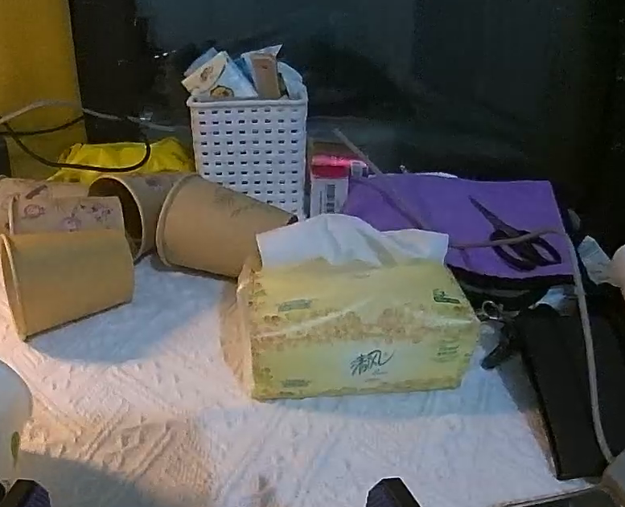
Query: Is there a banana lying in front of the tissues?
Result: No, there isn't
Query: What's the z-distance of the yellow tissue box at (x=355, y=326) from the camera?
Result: 23.9 centimeters
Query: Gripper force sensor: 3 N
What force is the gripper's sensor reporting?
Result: The gripper's force sensor reports 3 N.
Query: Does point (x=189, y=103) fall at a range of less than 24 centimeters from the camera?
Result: No
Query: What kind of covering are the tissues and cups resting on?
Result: A pale, textured cloth
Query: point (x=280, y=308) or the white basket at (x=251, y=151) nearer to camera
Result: Point (x=280, y=308)
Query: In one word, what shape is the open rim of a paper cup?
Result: Round
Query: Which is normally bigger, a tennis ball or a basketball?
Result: A basketball is normally bigger than a tennis ball.
